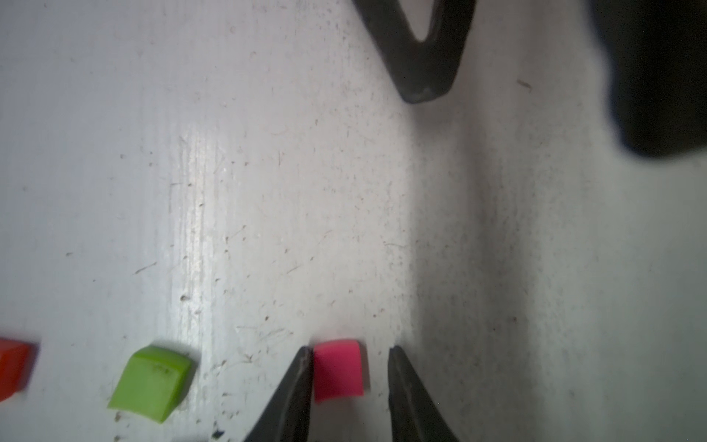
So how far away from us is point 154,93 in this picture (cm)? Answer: 10.1 centimetres
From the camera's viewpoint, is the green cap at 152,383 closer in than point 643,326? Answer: Yes
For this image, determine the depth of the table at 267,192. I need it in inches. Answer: 4.1 inches
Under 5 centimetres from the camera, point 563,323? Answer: No
